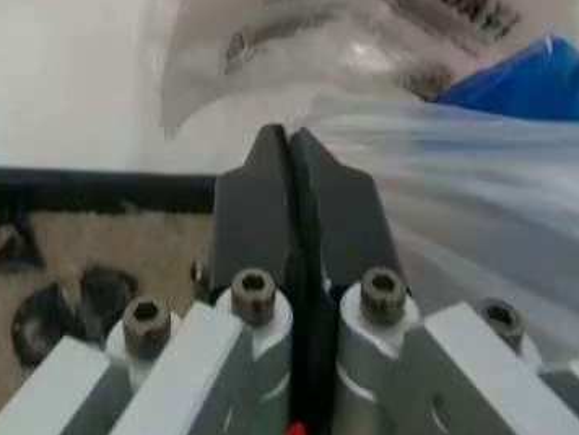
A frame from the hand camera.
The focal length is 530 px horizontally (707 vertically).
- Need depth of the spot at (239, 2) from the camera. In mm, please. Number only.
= 335
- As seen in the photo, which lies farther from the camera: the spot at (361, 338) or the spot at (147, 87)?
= spot at (147, 87)
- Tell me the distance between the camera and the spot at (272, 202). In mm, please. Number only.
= 114
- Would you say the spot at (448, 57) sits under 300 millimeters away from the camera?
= no
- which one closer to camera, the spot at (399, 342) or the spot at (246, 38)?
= spot at (399, 342)
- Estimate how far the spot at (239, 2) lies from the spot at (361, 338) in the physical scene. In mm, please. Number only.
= 276
